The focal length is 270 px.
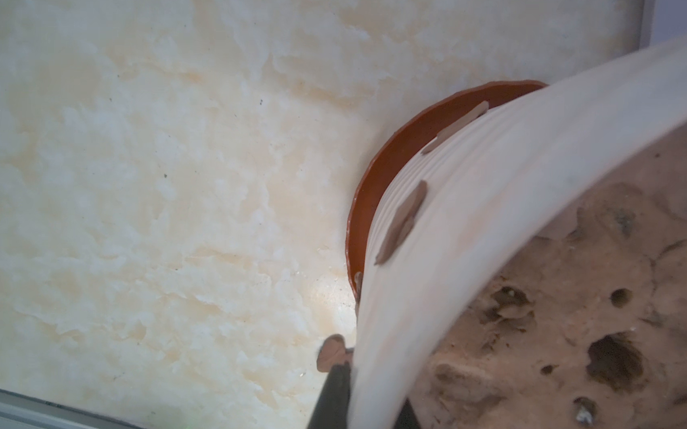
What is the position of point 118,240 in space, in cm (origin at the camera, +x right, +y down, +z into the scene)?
(-19.1, 2.1, 23.7)

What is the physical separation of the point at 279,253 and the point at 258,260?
0.019 meters

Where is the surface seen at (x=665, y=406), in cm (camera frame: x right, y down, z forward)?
(12.4, 6.9, 9.9)

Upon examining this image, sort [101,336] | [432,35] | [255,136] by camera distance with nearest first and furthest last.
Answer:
[432,35] → [255,136] → [101,336]

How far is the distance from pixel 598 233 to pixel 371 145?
13.8 cm

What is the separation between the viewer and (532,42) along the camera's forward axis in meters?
0.178

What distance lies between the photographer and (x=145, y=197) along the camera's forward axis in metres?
0.225

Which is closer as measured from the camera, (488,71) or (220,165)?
(488,71)

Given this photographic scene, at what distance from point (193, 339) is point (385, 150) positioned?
236mm

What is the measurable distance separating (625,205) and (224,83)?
0.228 m

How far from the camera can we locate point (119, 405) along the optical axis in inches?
11.18

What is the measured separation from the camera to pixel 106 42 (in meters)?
0.198

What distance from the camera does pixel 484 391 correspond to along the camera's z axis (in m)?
0.108

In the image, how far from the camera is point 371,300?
0.088m

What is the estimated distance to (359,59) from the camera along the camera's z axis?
0.187 meters

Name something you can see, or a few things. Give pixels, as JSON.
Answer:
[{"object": "reddish-brown saucer", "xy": [402, 151]}]

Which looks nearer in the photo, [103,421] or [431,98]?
[431,98]

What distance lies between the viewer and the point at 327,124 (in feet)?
0.654
